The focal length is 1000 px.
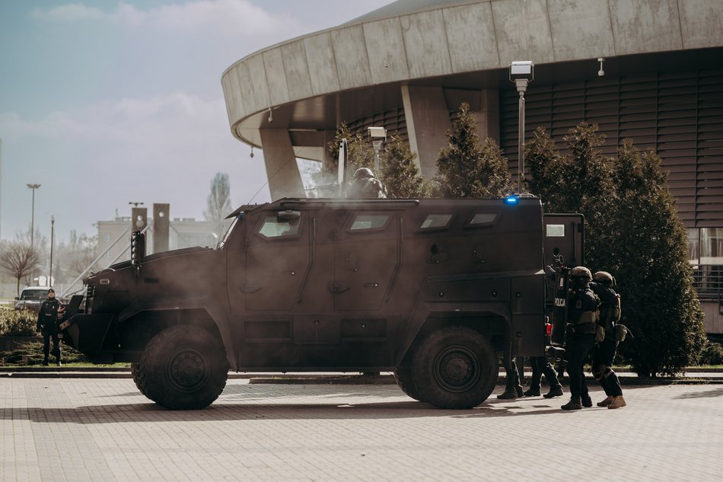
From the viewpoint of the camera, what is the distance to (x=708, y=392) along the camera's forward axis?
17.3 meters

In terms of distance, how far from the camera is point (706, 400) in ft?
51.0

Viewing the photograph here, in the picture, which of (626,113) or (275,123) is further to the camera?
(275,123)

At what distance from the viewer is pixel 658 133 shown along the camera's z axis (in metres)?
32.8

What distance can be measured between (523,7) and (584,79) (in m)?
4.16

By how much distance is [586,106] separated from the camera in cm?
3378

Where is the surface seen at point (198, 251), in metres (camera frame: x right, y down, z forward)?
(-2.12, 0.14, 12.91)

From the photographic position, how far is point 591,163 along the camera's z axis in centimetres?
2100

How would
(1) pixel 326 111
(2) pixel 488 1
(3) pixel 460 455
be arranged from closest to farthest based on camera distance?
(3) pixel 460 455
(2) pixel 488 1
(1) pixel 326 111

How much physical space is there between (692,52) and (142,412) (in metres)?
23.0

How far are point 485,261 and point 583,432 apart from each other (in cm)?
318

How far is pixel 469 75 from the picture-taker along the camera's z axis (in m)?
33.4

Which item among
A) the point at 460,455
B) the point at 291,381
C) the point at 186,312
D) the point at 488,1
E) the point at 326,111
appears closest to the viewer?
the point at 460,455

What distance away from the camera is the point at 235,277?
12953mm

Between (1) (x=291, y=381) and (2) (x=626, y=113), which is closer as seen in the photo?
(1) (x=291, y=381)

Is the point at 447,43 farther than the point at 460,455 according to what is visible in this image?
Yes

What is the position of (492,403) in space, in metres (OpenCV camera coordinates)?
(1.92, 2.37, 14.56)

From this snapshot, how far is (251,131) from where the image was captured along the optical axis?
49094 mm

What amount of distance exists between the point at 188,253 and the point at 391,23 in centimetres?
2228

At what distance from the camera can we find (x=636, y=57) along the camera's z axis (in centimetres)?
3047

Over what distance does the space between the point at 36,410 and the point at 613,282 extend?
325 inches

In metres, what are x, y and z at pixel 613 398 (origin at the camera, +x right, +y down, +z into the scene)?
(3.55, 2.22, 14.02)

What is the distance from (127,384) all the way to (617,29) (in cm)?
1903
